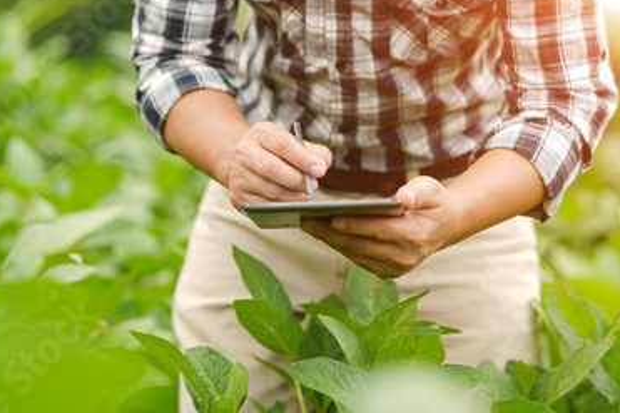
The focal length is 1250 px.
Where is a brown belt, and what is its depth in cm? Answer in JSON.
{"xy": [388, 178], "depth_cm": 157.3}
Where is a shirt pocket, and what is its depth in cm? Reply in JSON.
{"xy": [438, 15], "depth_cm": 145.9}
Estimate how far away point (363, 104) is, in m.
1.510
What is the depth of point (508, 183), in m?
1.323
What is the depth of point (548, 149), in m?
1.340
